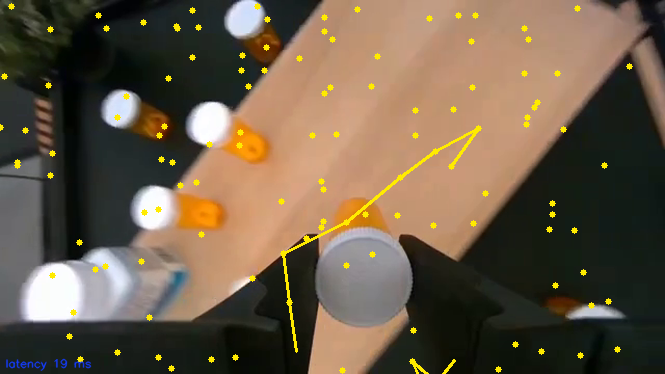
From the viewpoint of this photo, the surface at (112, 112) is 16in away.
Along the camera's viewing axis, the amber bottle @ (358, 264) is 3in out.
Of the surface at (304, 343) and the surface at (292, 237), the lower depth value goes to the surface at (304, 343).
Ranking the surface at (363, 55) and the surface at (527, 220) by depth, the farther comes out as the surface at (527, 220).
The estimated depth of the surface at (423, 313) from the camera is 4in.
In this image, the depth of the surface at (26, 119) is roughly 20in.
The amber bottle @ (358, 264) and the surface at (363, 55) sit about 8in from each other.
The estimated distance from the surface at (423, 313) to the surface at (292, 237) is 6in.
